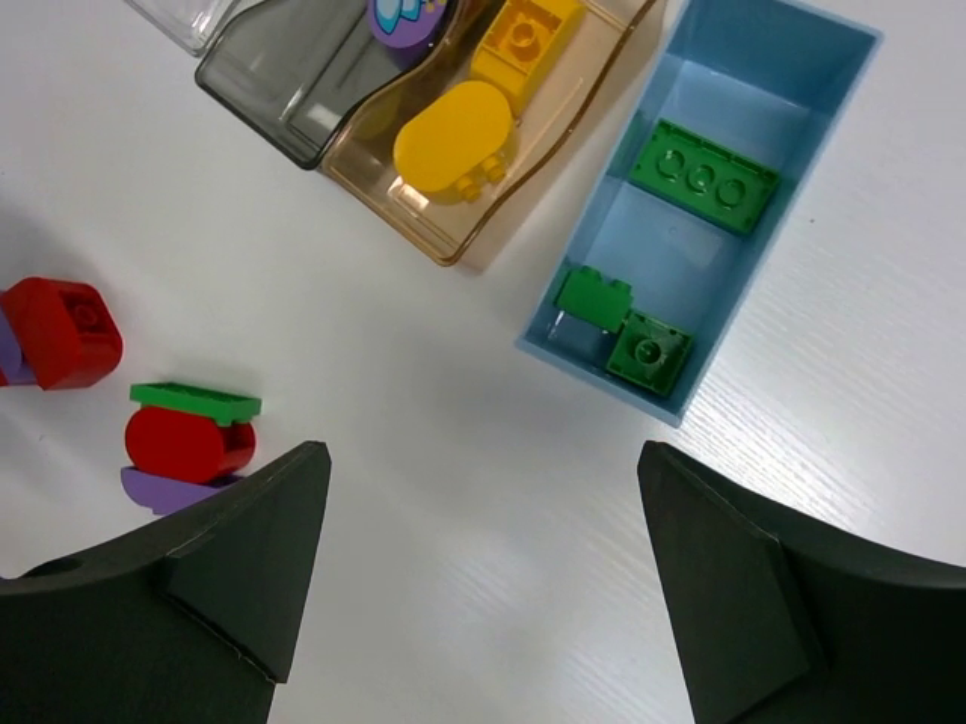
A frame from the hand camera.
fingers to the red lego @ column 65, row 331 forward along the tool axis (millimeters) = 159
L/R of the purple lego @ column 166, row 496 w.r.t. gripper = left
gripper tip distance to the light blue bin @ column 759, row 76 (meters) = 0.244
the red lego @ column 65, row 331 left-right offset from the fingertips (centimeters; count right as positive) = -24.2
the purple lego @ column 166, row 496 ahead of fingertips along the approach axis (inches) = 3.2
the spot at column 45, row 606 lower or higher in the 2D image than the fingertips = lower
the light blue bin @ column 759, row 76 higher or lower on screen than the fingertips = higher
